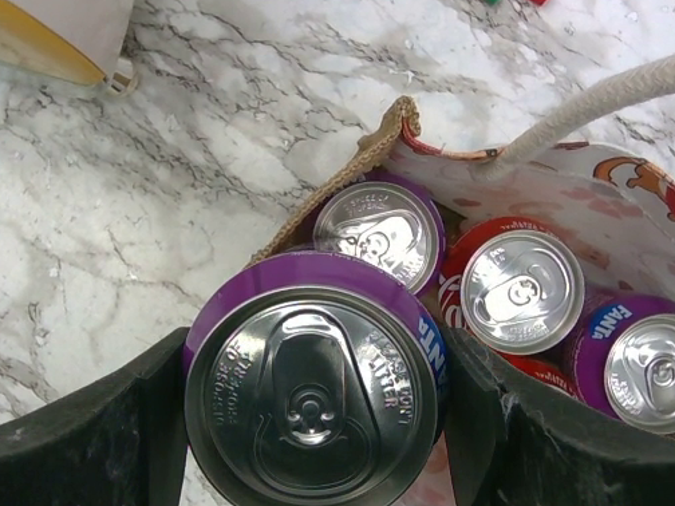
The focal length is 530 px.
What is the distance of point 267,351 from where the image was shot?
0.114 meters

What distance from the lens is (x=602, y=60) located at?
33.2 cm

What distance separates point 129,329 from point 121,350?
0.014 meters

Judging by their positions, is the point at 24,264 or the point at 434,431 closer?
the point at 434,431

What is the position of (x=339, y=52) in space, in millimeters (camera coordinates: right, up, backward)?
(1, 125, -332)

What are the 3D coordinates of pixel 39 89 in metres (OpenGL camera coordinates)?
(-0.186, 0.103, -0.333)

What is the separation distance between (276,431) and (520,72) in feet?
0.973

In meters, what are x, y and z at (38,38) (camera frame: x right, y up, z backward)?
(-0.105, 0.075, -0.186)

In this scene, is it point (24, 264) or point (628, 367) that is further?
point (24, 264)

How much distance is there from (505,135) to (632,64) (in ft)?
0.303

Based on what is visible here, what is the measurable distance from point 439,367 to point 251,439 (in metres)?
0.045

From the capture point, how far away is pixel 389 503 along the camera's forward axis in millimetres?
115

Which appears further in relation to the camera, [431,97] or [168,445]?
[431,97]

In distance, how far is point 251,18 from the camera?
0.331 metres

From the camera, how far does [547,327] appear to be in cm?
22.5

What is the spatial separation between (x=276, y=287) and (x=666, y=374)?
0.201 metres

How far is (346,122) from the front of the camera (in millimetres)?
334

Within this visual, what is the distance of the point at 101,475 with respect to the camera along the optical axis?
7.9 cm

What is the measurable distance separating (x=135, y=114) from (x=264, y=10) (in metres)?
0.103

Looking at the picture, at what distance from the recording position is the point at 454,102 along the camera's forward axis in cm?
33.4

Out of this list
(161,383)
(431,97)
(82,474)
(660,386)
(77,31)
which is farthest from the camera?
(431,97)

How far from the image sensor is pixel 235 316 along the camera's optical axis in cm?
11.4

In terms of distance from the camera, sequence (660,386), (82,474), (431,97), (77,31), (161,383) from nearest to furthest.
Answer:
(82,474)
(161,383)
(77,31)
(660,386)
(431,97)
